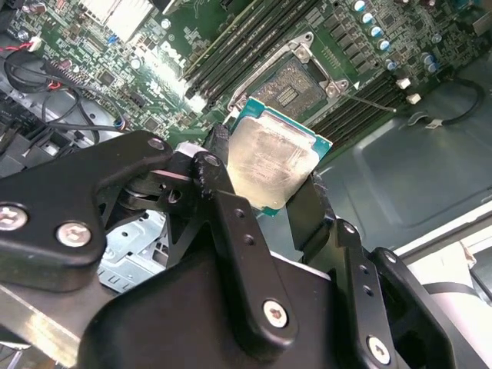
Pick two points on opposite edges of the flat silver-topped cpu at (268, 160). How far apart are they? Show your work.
True span ≈ 4.2 cm
Edges: (229, 138), (304, 181)
Span in pixels = √((304 − 229)² + (181 − 138)²) = 86 px
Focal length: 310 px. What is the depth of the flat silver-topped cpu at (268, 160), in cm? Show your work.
Distance from the camera = focal length × true span / span in pixels = 310 × 4.2 / 86 = 15.1 cm
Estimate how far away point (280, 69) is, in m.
0.279
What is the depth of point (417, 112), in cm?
28.7
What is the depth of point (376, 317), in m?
0.076
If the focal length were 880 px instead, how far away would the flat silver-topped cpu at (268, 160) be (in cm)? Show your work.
Distance from the camera = focal length × true span / span in pixels = 880 × 4.2 / 86 = 43.0 cm
